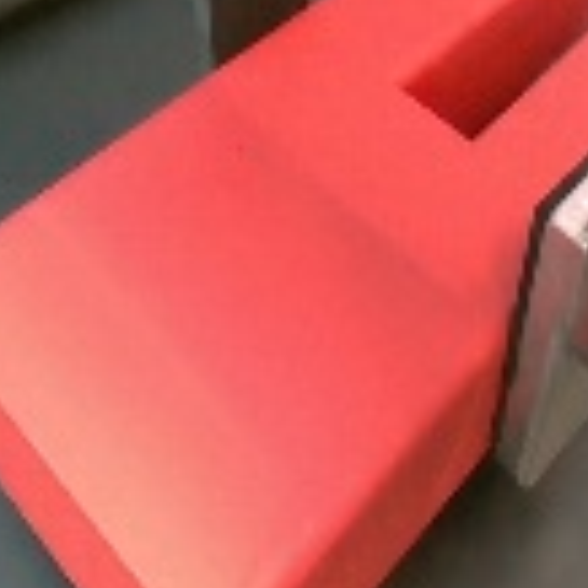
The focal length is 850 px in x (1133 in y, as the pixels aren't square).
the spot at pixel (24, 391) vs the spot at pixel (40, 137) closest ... The spot at pixel (24, 391)
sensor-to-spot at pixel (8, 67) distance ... 21 cm
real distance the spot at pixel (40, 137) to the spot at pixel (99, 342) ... 8 cm
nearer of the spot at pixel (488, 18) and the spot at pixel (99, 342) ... The spot at pixel (99, 342)
